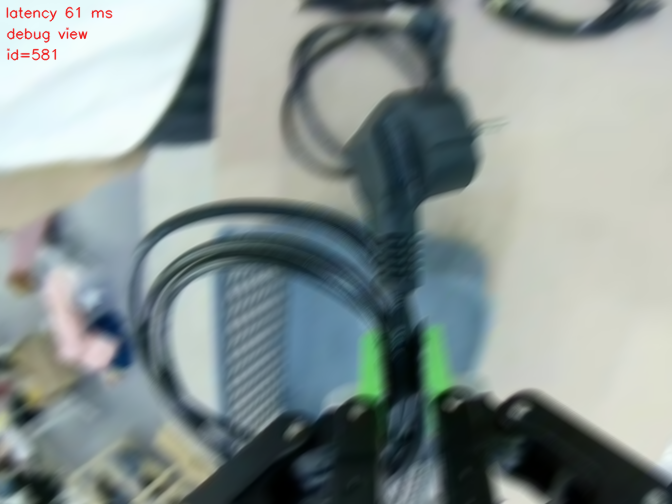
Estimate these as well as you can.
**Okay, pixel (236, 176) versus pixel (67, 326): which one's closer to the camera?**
pixel (236, 176)

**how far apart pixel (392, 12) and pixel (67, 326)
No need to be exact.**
approximately 238 centimeters

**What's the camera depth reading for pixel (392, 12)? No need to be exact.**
approximately 33 centimeters

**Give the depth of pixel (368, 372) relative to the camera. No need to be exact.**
approximately 13 centimeters

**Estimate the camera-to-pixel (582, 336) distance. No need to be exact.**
approximately 34 centimeters

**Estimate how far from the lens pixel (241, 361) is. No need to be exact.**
approximately 40 centimeters

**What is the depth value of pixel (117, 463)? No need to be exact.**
approximately 253 centimeters

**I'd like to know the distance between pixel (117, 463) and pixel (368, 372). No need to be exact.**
approximately 334 centimeters

